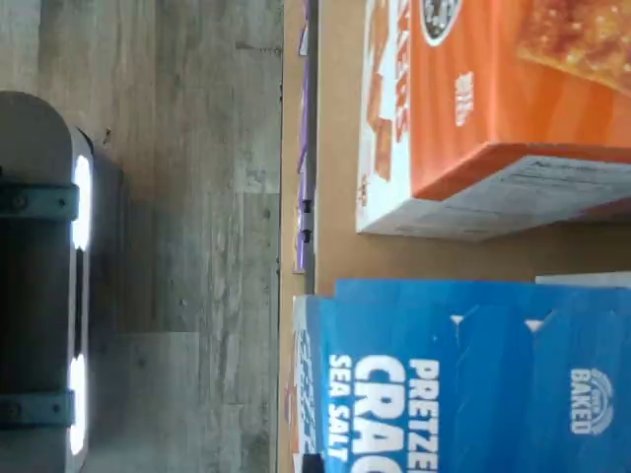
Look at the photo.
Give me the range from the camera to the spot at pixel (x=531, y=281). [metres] 0.349
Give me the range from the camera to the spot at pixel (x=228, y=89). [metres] 1.071
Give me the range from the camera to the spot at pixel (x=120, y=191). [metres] 1.035
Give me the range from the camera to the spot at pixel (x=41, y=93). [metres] 1.034
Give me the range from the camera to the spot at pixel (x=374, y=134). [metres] 0.293
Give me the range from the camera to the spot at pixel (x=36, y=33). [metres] 1.042
